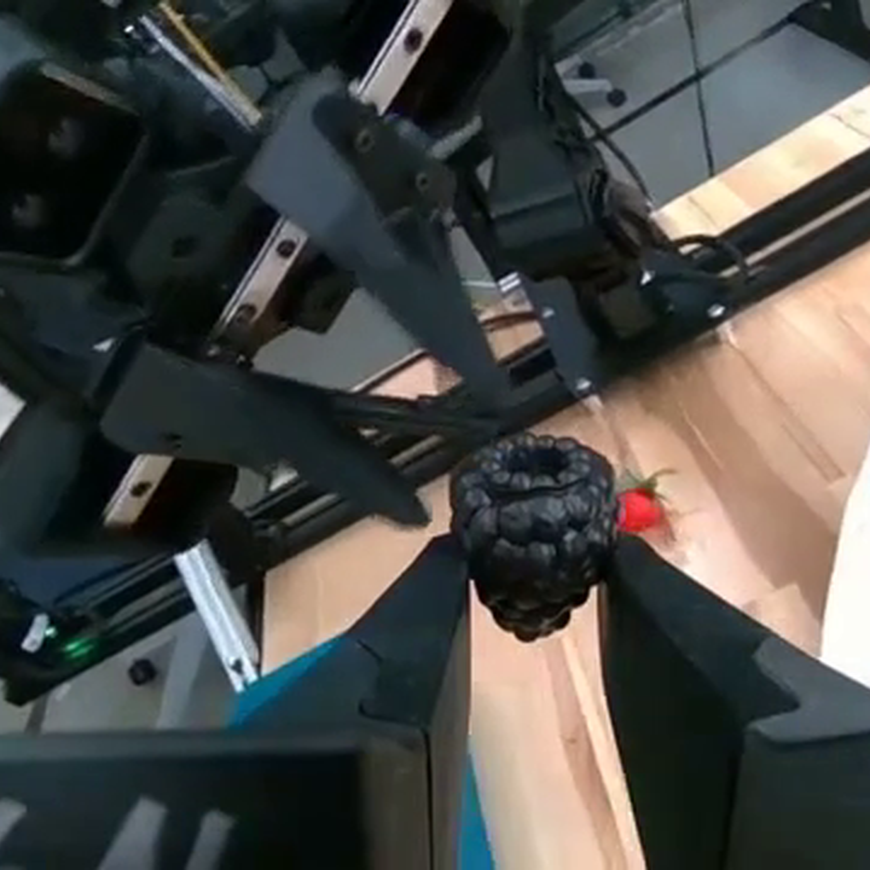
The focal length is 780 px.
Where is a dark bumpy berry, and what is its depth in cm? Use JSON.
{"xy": [535, 525], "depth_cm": 9.8}
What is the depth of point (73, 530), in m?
0.21
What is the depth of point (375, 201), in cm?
18.1
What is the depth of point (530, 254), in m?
0.52
